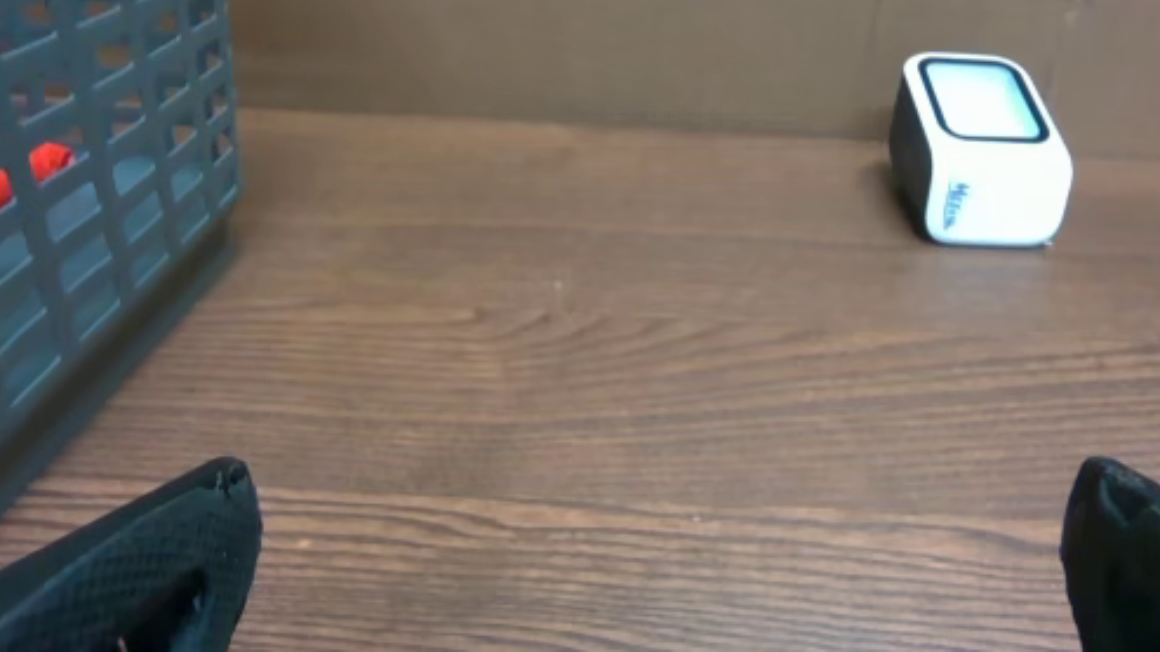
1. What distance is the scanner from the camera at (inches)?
18.0
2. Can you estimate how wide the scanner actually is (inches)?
4.3
